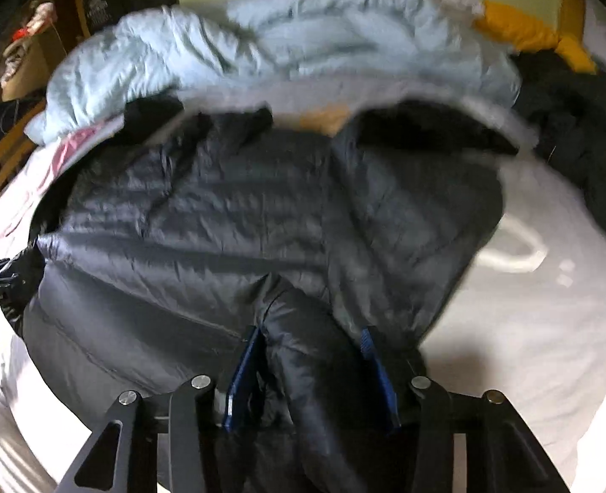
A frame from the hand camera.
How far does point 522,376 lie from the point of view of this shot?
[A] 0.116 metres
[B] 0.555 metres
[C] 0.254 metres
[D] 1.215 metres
[A]
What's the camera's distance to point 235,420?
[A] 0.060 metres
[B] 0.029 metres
[A]
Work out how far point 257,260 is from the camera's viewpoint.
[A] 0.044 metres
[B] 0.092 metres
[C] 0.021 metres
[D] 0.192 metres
[D]
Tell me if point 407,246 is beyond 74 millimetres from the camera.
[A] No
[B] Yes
[B]
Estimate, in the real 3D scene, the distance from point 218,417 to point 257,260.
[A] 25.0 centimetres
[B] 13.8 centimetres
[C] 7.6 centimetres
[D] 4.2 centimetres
[B]
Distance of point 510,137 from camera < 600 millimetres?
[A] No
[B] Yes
[B]
